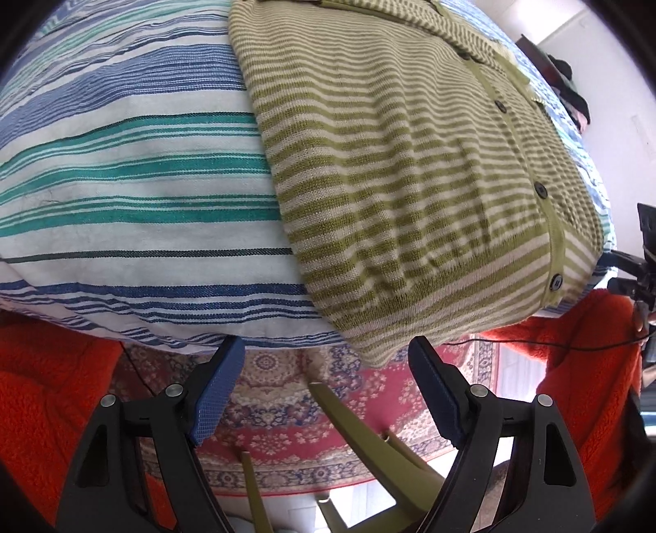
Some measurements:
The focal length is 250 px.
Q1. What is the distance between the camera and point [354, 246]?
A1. 8.8 centimetres

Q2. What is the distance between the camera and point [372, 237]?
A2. 9.0 centimetres

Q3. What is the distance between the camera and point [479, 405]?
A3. 6.1 centimetres

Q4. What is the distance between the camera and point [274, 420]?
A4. 45.7 centimetres

